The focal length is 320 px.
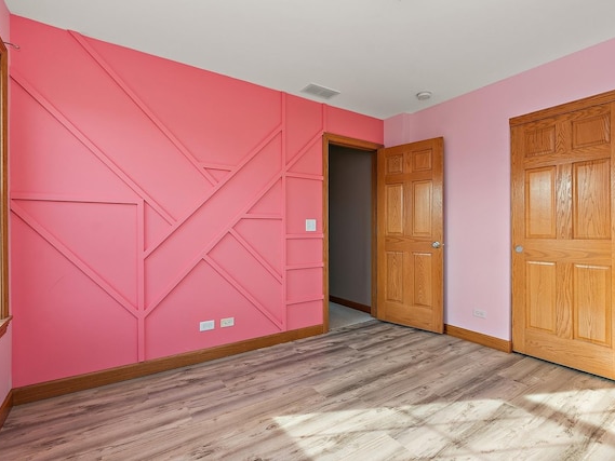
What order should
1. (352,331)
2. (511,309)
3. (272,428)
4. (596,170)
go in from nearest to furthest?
(272,428), (596,170), (511,309), (352,331)

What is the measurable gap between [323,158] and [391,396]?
2.48 meters

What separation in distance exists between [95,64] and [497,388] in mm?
3815

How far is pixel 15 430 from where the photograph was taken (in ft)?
6.32

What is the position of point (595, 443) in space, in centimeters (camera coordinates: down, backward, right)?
(116, -173, 157)

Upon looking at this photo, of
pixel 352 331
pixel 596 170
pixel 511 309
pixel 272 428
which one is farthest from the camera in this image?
pixel 352 331

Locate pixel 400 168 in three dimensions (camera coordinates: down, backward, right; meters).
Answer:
(-0.75, -3.90, 1.13)

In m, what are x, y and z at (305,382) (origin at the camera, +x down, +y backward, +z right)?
(1.16, -2.47, -0.01)

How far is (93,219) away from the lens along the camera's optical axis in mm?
2443

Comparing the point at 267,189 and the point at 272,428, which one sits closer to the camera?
the point at 272,428

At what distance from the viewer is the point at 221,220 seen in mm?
2991

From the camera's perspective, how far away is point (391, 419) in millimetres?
1988

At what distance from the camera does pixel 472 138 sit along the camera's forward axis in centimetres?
334

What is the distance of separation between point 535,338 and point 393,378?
1.41m

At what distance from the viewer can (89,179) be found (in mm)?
2432

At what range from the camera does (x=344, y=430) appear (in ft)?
6.21

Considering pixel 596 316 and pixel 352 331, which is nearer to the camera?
pixel 596 316

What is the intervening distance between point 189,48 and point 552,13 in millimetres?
2607

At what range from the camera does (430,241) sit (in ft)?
11.7

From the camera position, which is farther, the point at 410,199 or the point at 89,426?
the point at 410,199

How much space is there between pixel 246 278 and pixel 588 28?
3343 mm

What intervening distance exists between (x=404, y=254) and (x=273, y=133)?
6.73 ft

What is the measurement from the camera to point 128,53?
8.49 feet
